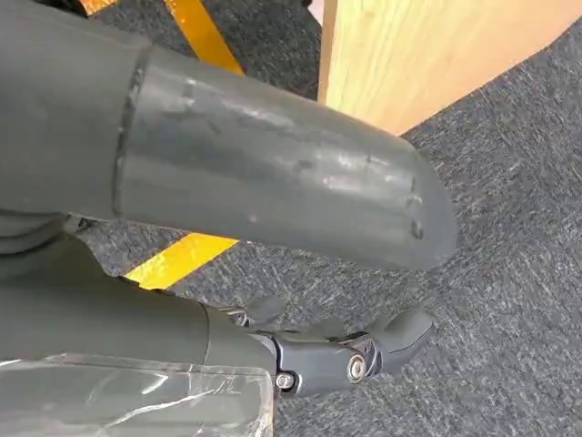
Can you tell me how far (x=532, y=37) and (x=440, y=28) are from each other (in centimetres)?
36.2

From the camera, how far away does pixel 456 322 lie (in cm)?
66.2

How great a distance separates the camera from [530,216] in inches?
26.69

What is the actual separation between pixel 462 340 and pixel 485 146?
354 millimetres

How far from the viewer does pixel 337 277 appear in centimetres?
67.6

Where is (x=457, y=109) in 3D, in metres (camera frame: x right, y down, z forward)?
(0.311, -0.203, 0.707)

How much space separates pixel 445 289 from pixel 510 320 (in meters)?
0.13

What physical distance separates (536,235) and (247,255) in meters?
0.52

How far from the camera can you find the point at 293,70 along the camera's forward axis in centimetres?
72.0

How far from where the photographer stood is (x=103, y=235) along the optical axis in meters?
0.69

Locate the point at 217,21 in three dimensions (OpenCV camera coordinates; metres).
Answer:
(-0.132, -0.359, 0.733)

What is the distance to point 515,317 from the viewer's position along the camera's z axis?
65.8cm

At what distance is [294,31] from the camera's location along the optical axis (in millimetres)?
726

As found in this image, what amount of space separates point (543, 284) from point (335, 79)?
587 mm

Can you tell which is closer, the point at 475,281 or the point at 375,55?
the point at 375,55

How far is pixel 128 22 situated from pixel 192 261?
0.45m

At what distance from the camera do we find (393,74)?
1.264ft

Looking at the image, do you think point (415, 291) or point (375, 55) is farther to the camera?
point (415, 291)

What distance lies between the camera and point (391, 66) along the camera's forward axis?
1.182 ft

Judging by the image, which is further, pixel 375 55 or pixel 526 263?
pixel 526 263

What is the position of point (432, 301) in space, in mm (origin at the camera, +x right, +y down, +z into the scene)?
(248, 146, 668)
